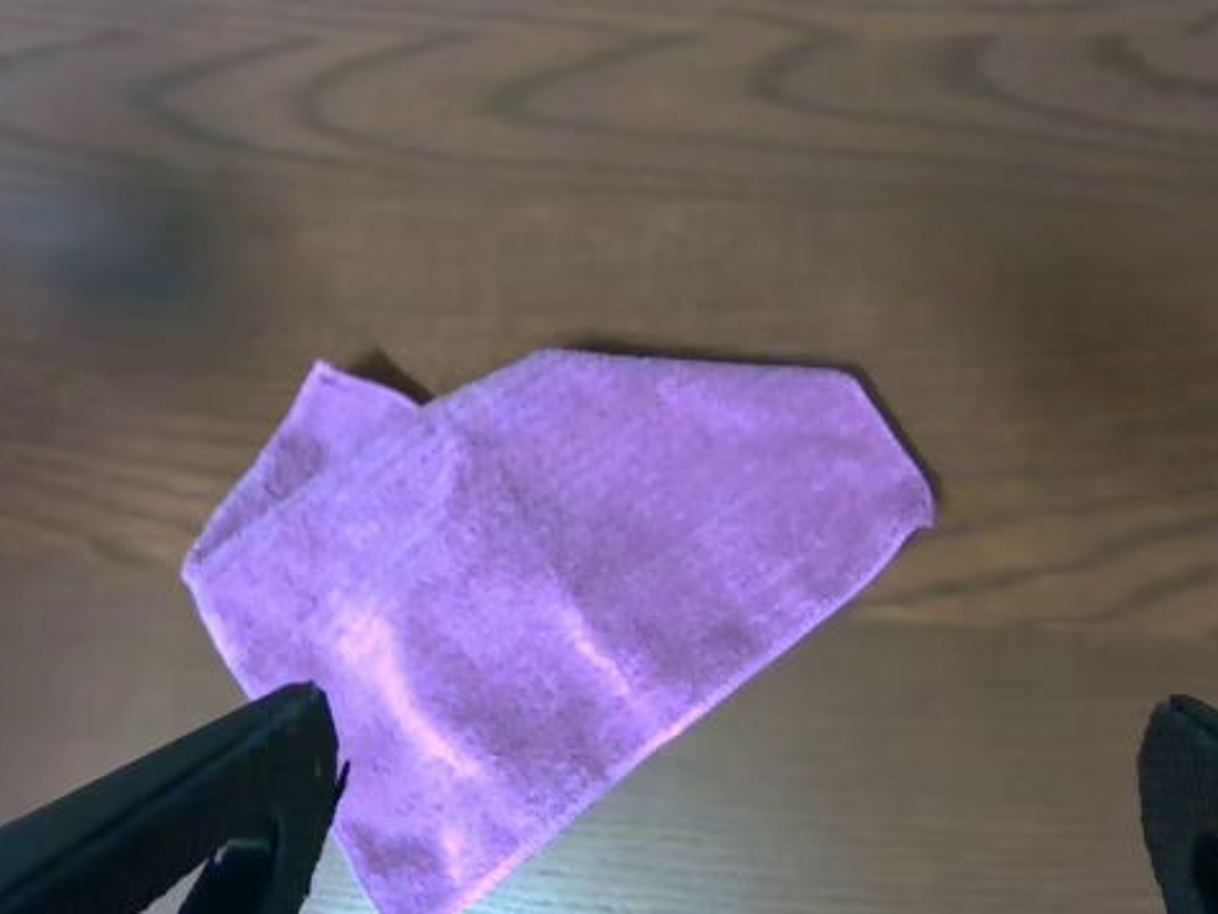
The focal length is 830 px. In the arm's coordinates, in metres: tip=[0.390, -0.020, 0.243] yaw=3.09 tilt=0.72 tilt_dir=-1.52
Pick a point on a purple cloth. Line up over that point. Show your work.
Purple cloth: pixel (529, 552)
Going straight down, the gripper lands at: (787, 719)
Error right in the image ≈ -0.101 m
Error up in the image ≈ 0.064 m
Image right, in the arm's axes = (cos(yaw), sin(yaw)) = (cos(3.09), sin(3.09)) = (-0.999, 0.052)
Image up, in the arm's axes = (-sin(yaw), cos(yaw)) = (-0.052, -0.999)
Move = error right · image right + error up · image up = -0.101 · (-0.999, 0.052) + 0.064 · (-0.052, -0.999) = (0.098, -0.069) m
Target = tip + move = (0.390, -0.020) + (0.098, -0.069) = (0.488, -0.089) m
Distance to move = √(0.098² + (-0.069)²) = 0.120 m
Lined up to begin with (within 0.02 m)? 0.120 ≥ 0.02, so no
